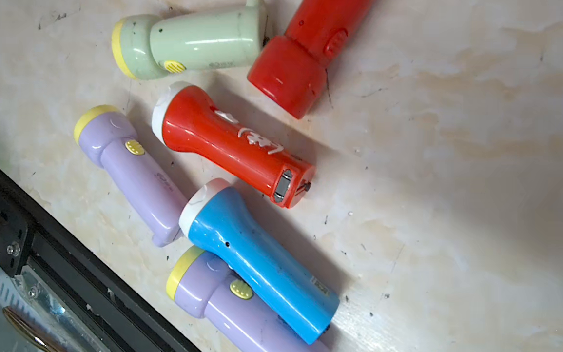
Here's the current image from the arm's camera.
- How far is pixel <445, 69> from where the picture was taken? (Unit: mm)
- Around 211 mm.
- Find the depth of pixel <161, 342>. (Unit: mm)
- Around 285 mm.
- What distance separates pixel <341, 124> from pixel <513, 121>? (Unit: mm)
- Around 95 mm.
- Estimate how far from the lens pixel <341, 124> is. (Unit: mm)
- Around 231 mm.
